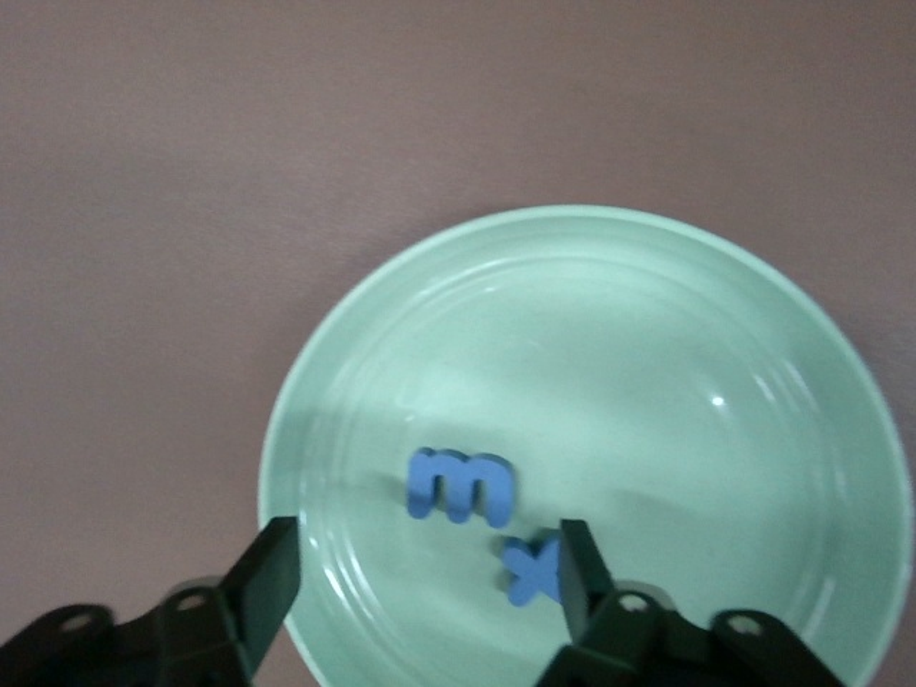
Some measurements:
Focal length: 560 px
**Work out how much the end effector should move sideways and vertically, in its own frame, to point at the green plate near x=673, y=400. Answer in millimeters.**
right 81 mm, up 43 mm

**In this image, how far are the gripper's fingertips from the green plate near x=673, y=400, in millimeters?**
95 mm

